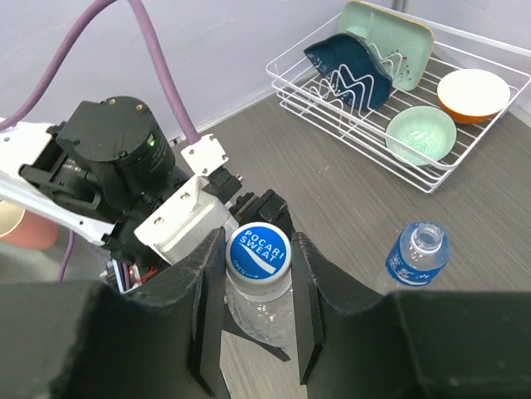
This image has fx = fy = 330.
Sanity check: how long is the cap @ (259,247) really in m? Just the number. 0.034
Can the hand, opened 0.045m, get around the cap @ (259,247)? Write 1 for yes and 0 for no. 1
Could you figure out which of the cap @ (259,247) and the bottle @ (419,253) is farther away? bottle
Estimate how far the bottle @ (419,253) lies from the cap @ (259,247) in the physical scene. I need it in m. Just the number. 0.286
